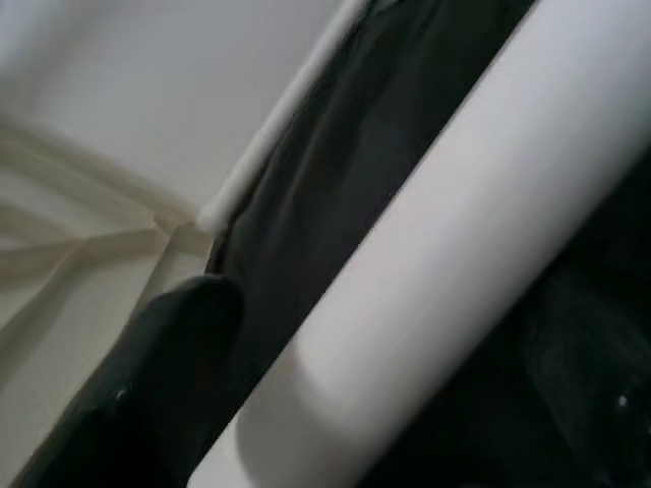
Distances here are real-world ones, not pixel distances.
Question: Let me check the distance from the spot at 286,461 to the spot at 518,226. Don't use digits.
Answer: six centimetres

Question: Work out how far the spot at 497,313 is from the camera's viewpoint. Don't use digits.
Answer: eight centimetres

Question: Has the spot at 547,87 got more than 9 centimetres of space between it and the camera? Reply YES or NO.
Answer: NO

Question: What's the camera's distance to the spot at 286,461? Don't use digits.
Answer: eight centimetres

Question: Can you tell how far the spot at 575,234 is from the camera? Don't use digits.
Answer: eight centimetres

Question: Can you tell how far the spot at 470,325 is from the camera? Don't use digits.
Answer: eight centimetres

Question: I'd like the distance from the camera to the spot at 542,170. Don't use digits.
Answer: seven centimetres

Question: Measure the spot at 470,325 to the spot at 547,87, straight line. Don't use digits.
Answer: four centimetres

